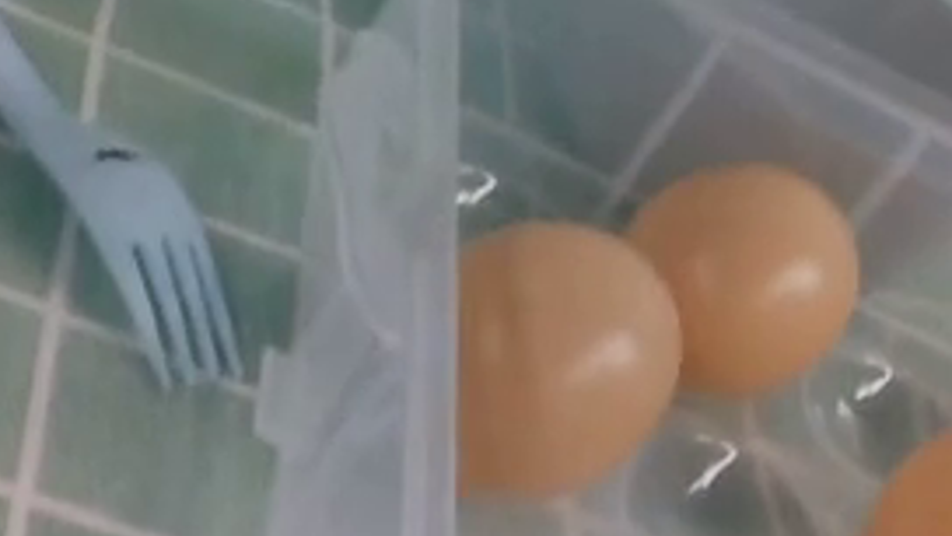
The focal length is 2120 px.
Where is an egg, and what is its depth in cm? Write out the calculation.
Position in the image: (754, 250)
Opposite edges: (715, 169), (793, 375)
Apparent size = √((793 − 715)² + (375 − 169)²) = 220 px
Physical size ≈ 4.2 cm
Distance = focal length × physical size / apparent size = 2120 × 4.2 / 220 = 40.5 cm
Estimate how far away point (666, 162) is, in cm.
44.0
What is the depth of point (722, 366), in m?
0.398
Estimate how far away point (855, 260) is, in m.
0.415
